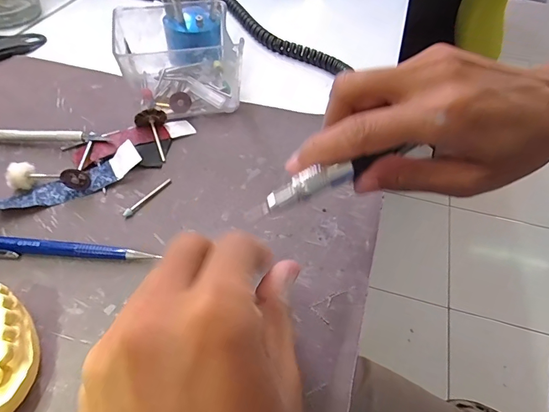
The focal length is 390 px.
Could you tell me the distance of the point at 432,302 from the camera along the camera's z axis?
109.4 centimetres

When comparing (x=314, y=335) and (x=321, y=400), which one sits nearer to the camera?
(x=321, y=400)

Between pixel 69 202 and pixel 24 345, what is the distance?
107 millimetres

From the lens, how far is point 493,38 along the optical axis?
4.367ft

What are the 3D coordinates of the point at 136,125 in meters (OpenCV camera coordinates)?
(-0.108, -0.063, 0.307)

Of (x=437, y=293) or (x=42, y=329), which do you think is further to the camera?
(x=437, y=293)

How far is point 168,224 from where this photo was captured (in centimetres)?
25.4

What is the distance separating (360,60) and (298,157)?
51.7 centimetres

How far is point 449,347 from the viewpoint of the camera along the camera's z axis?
1.027m

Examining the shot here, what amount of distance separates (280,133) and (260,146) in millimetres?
24

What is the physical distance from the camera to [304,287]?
0.229 m

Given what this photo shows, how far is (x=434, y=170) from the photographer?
0.205 metres

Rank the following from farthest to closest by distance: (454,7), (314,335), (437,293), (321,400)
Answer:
(454,7)
(437,293)
(314,335)
(321,400)

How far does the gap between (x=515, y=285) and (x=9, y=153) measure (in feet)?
5.117

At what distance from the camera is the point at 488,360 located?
99.9 cm

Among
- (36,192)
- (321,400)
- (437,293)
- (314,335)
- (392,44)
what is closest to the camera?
(321,400)

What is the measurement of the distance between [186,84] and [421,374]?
951 mm

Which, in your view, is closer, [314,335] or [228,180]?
[314,335]

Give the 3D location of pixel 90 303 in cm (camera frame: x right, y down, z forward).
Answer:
(-10.1, 5.4, 21.7)

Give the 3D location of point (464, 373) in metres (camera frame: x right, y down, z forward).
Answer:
(0.484, 0.426, 0.987)

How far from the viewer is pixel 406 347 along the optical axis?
3.365 feet

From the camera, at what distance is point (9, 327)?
0.180 m

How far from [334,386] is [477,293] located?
1443 mm
